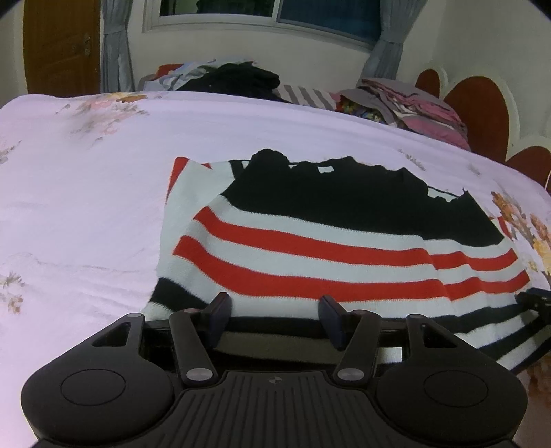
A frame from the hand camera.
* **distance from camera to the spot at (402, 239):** 21.5 cm
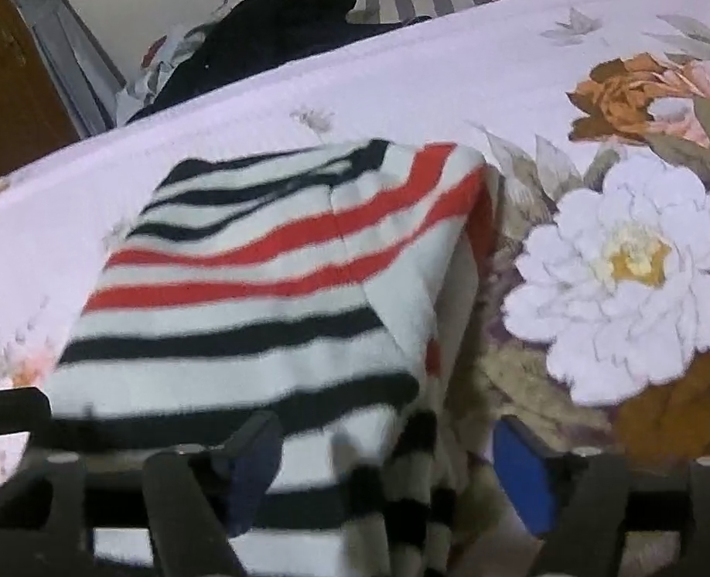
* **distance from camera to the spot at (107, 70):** 188.7 cm
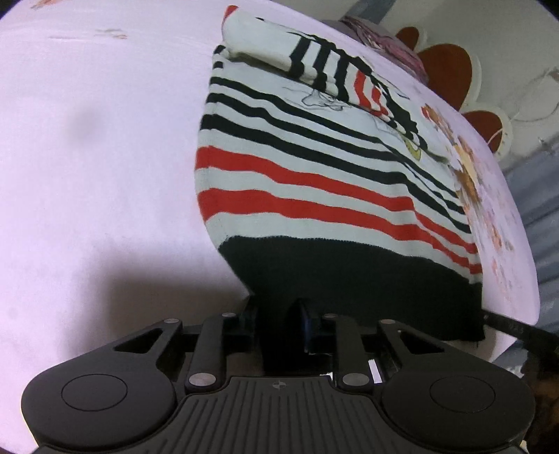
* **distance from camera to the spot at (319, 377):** 6.2 cm
